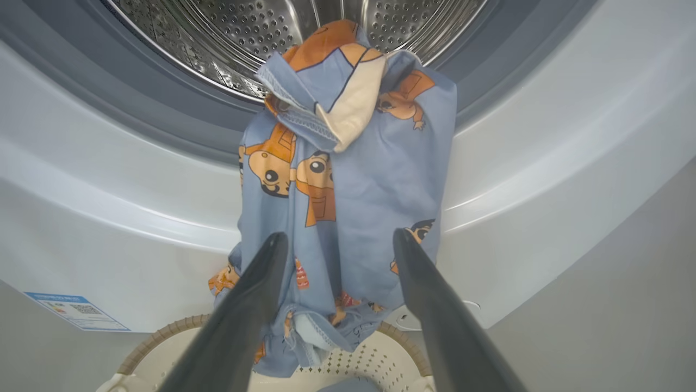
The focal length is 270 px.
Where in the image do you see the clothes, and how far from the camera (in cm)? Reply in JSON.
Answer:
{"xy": [348, 179], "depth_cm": 17.4}

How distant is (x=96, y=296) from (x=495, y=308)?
0.479 m

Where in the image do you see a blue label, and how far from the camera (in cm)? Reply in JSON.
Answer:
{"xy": [76, 310], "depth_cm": 29.9}

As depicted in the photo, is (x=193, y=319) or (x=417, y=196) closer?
(x=417, y=196)

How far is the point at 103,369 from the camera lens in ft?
1.139

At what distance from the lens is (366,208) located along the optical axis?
17.6 centimetres

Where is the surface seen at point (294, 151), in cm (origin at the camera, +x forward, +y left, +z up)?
(17.1, 3.3, 2.3)

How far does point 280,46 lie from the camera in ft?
1.577

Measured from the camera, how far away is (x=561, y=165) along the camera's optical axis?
0.615 feet

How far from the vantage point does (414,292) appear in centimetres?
7.9

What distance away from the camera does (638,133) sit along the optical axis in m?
0.165

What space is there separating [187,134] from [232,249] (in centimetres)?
10.4

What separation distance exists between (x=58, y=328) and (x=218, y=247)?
1.277 ft

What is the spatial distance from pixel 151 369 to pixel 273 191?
0.819 ft

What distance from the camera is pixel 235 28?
0.459 meters

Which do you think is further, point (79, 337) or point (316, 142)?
point (79, 337)

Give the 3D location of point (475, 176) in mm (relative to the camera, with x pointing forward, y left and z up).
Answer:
(207, -101, 9)

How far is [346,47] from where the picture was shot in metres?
0.176
